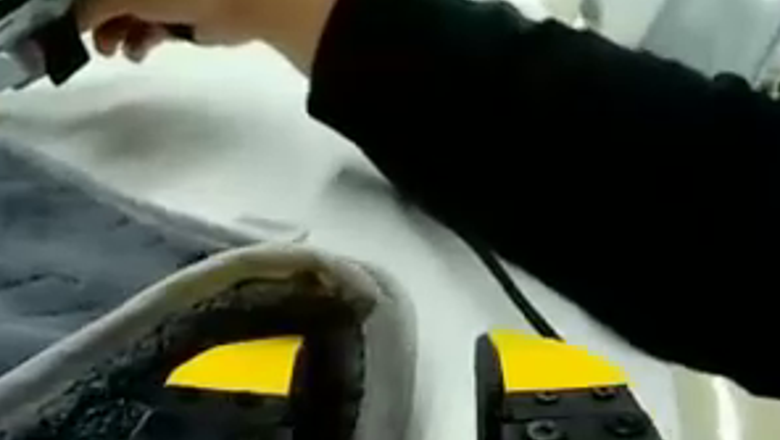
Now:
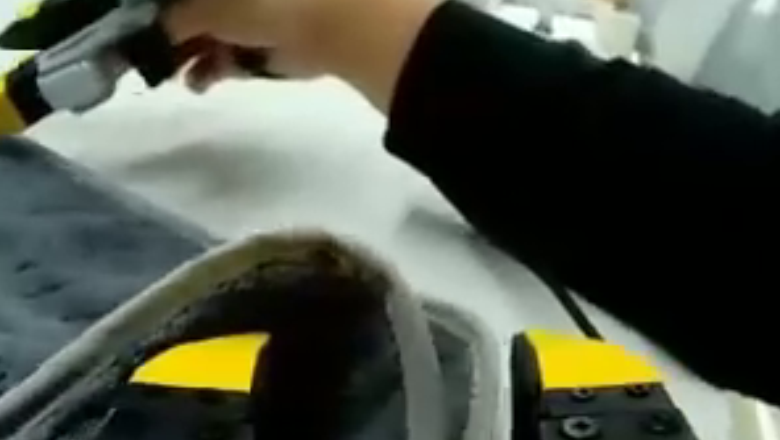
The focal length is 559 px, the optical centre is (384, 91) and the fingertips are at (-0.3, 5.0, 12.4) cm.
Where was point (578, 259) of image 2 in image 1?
[518, 231]
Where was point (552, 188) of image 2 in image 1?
[502, 161]
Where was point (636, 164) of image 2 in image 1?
[575, 142]
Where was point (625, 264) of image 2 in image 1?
[572, 238]
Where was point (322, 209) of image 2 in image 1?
[253, 173]
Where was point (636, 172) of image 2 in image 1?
[575, 148]
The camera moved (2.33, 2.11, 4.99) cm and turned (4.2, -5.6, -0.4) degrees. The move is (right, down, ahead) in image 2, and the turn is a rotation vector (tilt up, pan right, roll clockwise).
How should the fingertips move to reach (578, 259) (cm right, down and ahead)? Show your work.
Match in image 1: (518, 231)
Lens distortion: too large to triangulate
Depth ~ 21.1 cm
Right of the camera ~ 7.9 cm
Down from the camera ~ 6.9 cm
From the fingertips = (right, down, depth) - fingertips = (7.9, 6.9, 21.1) - (-0.3, 5.0, 12.4) = (8.2, 1.9, 8.7) cm
Between the fingers? no
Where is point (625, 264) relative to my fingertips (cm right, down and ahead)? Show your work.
Match in image 1: (572, 238)
Lens distortion: too large to triangulate
Depth ~ 19.7 cm
Right of the camera ~ 9.5 cm
Down from the camera ~ 6.8 cm
From the fingertips = (right, down, depth) - fingertips = (9.5, 6.8, 19.7) - (-0.3, 5.0, 12.4) = (9.8, 1.8, 7.3) cm
Between the fingers? no
